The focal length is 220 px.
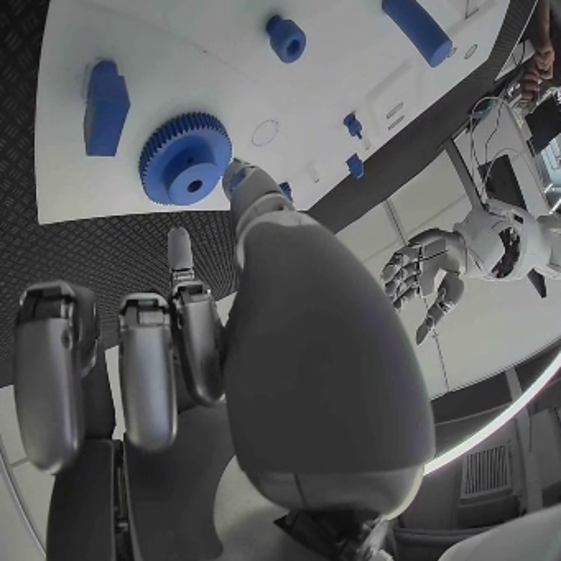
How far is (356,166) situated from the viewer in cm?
30.2

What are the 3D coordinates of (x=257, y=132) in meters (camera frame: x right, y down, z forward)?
(-0.015, -0.089, 0.153)

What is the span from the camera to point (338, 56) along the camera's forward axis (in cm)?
11.9

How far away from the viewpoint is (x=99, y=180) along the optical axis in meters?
0.10

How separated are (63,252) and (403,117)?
41.2cm

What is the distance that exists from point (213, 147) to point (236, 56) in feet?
0.15

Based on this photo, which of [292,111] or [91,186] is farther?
[292,111]

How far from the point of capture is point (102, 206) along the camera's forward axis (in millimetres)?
117

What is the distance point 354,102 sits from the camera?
18.2 centimetres

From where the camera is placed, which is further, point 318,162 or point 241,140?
point 318,162

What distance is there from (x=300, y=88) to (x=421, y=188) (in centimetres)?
149.5

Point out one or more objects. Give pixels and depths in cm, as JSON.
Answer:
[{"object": "blue gear", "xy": [186, 157], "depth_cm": 10.8}, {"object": "small blue block", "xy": [104, 104], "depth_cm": 4.8}]

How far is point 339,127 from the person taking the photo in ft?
0.69

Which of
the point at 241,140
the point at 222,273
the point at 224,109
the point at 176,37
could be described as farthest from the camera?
the point at 222,273

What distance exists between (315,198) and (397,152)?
0.790 feet

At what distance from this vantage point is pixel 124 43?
0.173ft

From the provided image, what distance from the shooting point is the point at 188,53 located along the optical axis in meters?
0.07

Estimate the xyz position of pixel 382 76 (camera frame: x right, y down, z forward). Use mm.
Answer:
(101, -146, 164)
